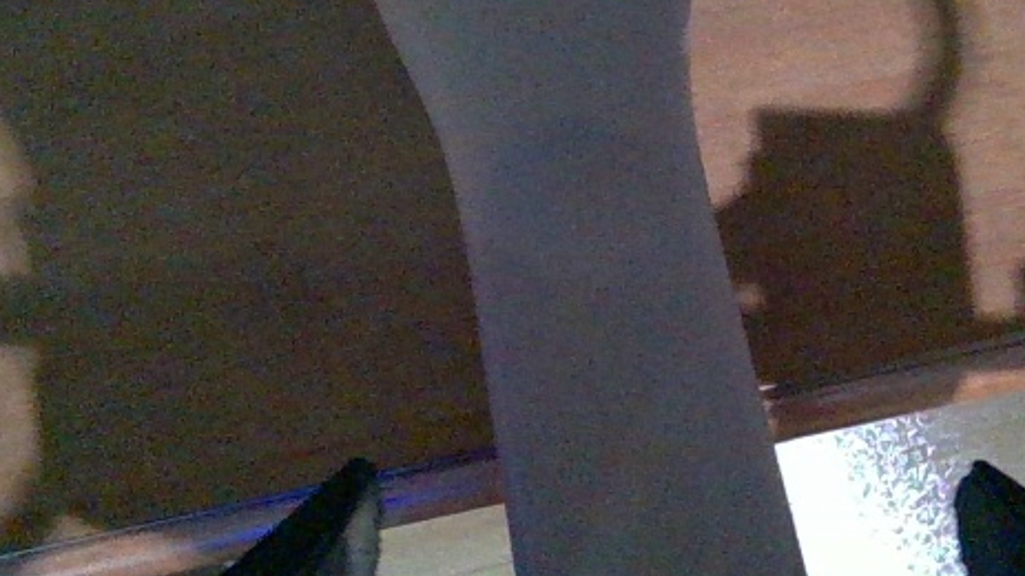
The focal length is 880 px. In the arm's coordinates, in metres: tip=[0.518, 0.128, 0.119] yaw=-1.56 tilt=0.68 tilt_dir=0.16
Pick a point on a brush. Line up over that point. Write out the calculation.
Brush: at (592, 309)
Spot straight below the gripper: (660, 494)
Offset right in the image ~ -0.007 m
Offset up in the image ~ 0.019 m
Image right, in the arm's axes = (cos(yaw), sin(yaw)) = (cos(-1.56), sin(-1.56)) = (0.011, -1.000)
Image up, in the arm's axes = (-sin(yaw), cos(yaw)) = (1.000, 0.011)
Move = offset right * image right + offset up * image up = -0.007 * (0.011, -1.000) + 0.019 * (1.000, 0.011) = (0.019, 0.007) m
Target = tip + move = (0.518, 0.128) + (0.019, 0.007) = (0.537, 0.135) m
Distance to move = sqrt(0.019**2 + 0.007**2) = 0.02025 m
Lined up to begin with (within 0.02 m)? 0.02025 >= 0.02, so no
